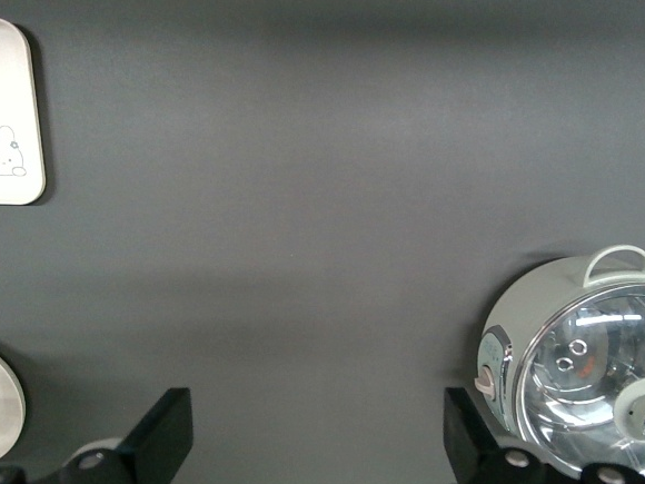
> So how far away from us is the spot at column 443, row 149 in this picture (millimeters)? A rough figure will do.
532
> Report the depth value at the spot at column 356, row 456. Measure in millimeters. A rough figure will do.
614
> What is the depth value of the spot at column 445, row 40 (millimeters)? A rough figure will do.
510
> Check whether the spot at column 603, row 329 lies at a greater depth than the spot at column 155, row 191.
no
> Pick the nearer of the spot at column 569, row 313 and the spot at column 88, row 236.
spot at column 569, row 313
